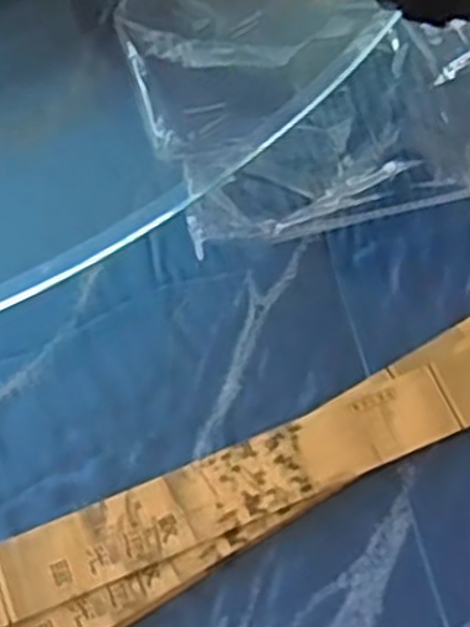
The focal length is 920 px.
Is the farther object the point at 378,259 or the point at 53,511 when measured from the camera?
the point at 378,259

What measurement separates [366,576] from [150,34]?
26.5 centimetres

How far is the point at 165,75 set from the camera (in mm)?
423

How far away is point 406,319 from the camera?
0.401 meters

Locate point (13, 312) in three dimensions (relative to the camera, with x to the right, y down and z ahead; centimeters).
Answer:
(-9.6, -0.1, 40.0)

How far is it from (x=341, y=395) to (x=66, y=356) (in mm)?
117

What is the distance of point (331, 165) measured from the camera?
1.405ft

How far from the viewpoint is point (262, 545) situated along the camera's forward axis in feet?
1.184

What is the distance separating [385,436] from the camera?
370mm

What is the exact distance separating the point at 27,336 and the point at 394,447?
0.530ft

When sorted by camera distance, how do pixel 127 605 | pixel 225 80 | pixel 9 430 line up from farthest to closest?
pixel 225 80 > pixel 9 430 > pixel 127 605

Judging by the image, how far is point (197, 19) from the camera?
1.482 feet

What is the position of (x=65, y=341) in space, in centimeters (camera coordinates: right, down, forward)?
(-7.3, 1.2, 39.5)

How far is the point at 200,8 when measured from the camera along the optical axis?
1.506ft

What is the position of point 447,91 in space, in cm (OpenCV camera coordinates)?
(10.4, -10.8, 44.5)

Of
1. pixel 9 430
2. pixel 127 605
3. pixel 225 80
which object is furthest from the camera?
pixel 225 80

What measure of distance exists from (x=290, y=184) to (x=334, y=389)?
0.100 m

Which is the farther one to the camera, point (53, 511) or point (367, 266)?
point (367, 266)

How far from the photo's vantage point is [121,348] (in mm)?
395

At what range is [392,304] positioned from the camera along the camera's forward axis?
403 mm

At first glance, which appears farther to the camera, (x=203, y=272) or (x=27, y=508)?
(x=203, y=272)

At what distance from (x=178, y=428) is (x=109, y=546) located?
0.183ft

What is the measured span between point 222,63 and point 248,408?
0.162m
